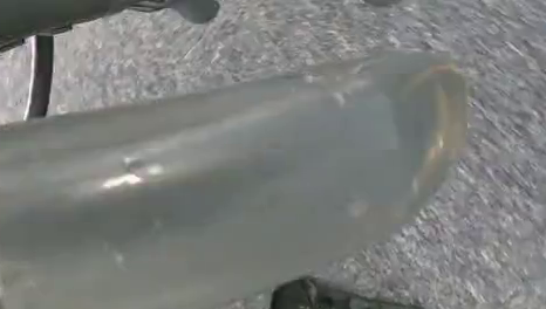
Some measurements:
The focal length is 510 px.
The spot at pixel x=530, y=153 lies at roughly 55.6cm from the camera.
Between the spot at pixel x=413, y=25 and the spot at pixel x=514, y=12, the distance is 11.2cm.
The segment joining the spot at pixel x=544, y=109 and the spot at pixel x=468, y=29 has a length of 11.8cm.
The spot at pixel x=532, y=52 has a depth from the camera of 53.5cm.
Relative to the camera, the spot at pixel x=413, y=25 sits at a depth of 59.9cm.
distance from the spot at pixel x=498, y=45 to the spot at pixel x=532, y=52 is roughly 3.5cm
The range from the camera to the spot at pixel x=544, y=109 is 54.0cm.
